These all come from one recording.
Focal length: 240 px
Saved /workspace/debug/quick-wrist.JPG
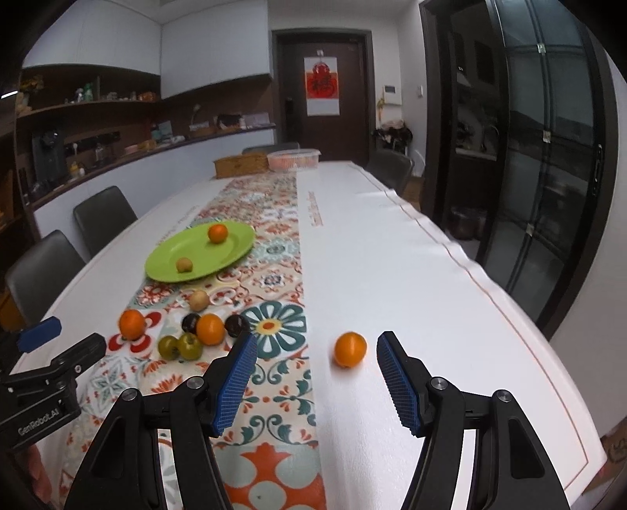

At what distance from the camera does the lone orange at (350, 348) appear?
Around 21.0cm
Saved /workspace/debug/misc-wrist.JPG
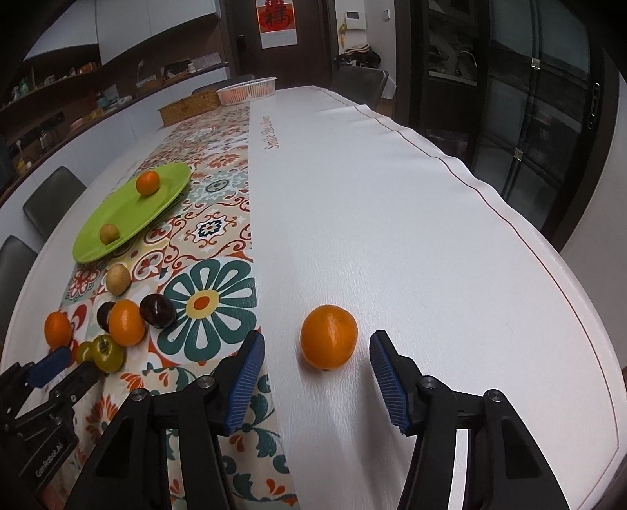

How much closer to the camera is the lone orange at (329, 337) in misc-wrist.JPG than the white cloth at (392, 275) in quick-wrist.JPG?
22.7cm
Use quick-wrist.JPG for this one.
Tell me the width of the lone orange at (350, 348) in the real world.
Around 3.0cm
